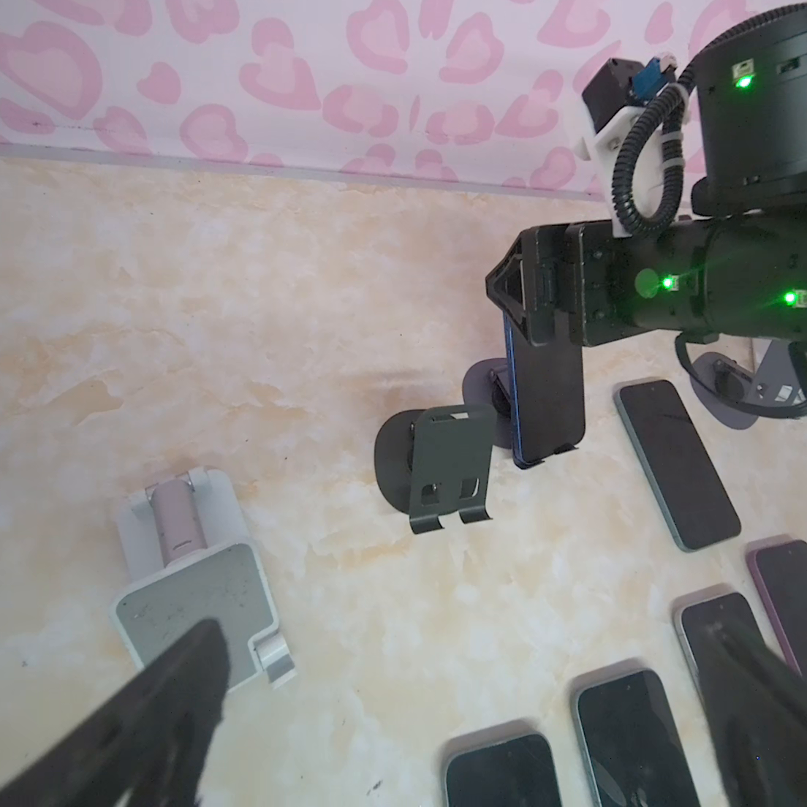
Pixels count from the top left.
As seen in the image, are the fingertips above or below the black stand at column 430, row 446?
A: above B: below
B: below

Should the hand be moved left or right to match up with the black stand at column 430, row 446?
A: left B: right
A: left

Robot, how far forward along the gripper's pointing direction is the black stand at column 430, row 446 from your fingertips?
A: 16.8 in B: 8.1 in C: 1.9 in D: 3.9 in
B: 8.1 in

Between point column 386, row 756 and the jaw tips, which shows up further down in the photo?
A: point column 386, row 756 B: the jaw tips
A: point column 386, row 756

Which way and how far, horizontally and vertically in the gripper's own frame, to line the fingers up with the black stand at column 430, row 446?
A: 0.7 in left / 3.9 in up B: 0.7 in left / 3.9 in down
B: 0.7 in left / 3.9 in down

